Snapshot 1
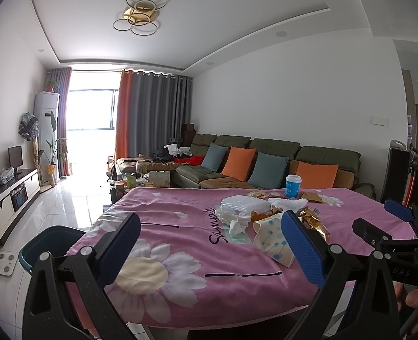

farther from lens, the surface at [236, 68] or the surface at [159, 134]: surface at [159, 134]
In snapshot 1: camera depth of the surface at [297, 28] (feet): 4
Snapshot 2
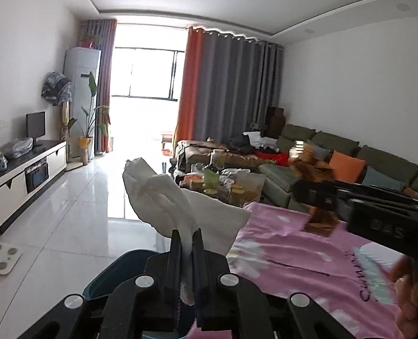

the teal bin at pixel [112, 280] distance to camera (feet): 1
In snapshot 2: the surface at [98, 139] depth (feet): 11
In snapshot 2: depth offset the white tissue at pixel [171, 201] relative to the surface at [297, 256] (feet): -1
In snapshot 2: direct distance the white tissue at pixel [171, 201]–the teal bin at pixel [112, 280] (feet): 1
